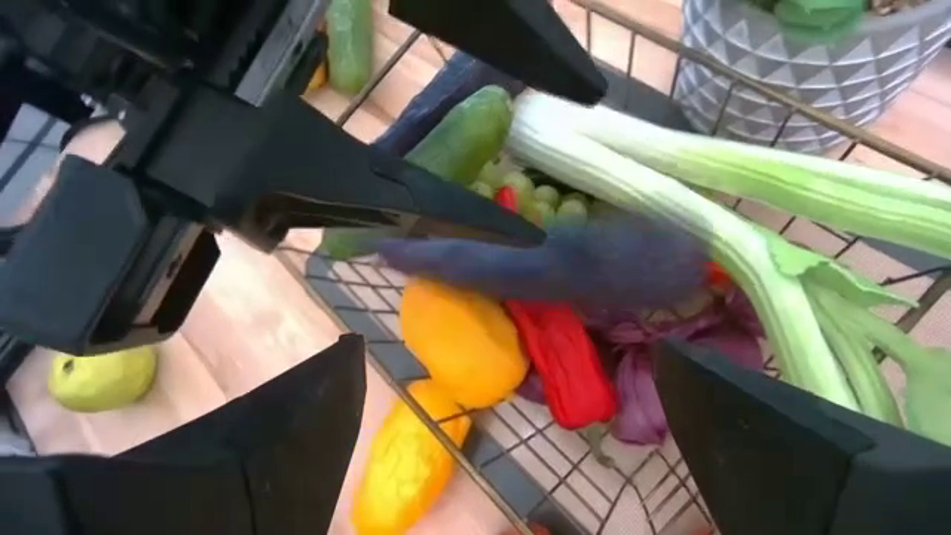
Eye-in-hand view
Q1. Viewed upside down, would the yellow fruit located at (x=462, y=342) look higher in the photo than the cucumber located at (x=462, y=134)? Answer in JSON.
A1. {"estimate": "yes"}

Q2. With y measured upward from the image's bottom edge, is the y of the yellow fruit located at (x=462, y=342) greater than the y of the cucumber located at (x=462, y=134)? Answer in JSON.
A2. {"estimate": "no"}

